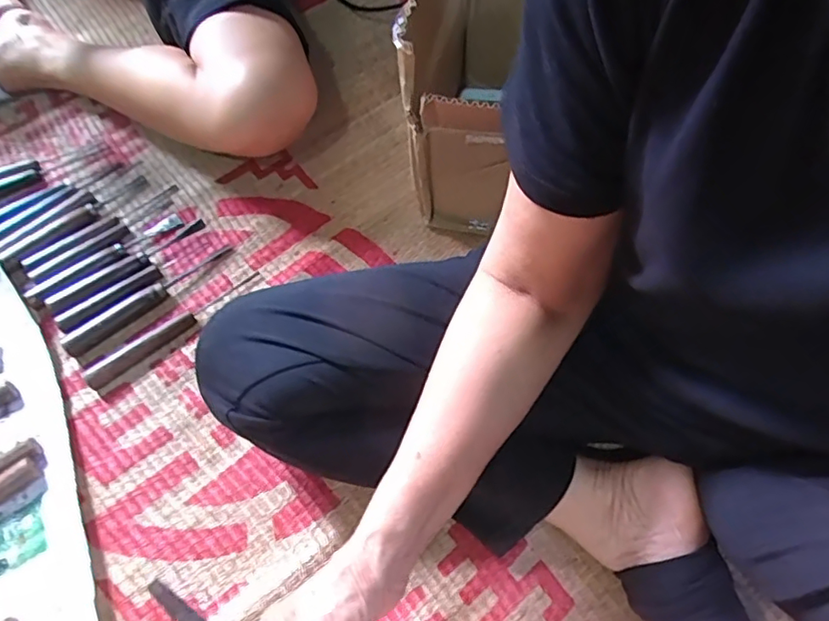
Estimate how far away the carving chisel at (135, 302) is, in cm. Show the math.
Edge pixels: (66, 350), (226, 246)
True size ~ 20.0 cm
Apparent size = sqrt((226 - 66)**2 + (350 - 246)**2) = 191 px
Focal length ~ 560 px
Distance from the camera = focal length * true size / apparent size = 560 * 20.0 / 191 = 58.6 cm
